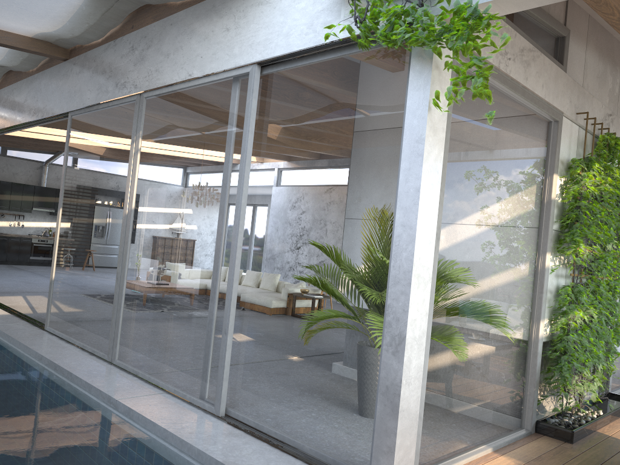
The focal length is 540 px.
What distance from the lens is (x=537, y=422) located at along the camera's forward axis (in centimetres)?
441

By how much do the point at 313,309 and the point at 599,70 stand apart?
3.72 m

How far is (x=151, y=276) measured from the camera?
4.99 metres

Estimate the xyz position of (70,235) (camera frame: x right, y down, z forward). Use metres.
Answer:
(-2.84, 0.03, 6.37)

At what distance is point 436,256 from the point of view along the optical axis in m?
3.19

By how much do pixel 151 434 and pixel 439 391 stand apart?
6.62 ft

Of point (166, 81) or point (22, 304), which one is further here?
point (22, 304)

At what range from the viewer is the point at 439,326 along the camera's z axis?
334 centimetres

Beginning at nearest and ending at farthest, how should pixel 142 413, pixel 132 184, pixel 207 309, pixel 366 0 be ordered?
pixel 366 0 < pixel 142 413 < pixel 207 309 < pixel 132 184

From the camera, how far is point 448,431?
3490 mm

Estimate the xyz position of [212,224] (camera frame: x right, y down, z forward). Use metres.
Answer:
(-0.79, -0.06, 4.37)

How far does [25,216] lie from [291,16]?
14.3 m

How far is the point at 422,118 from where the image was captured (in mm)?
3031

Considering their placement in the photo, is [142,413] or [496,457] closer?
[496,457]

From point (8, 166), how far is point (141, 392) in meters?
13.3

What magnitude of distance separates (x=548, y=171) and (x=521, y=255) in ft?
2.64

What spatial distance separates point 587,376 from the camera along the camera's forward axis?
4.75m

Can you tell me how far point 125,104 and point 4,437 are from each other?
3.46m

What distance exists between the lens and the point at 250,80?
418cm

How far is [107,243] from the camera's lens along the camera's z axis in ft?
18.6

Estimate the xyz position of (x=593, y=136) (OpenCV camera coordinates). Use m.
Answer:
(2.49, -0.84, 4.72)

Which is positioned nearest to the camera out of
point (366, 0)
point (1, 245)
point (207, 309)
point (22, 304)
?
point (366, 0)

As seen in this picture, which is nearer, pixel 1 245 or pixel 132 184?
pixel 132 184
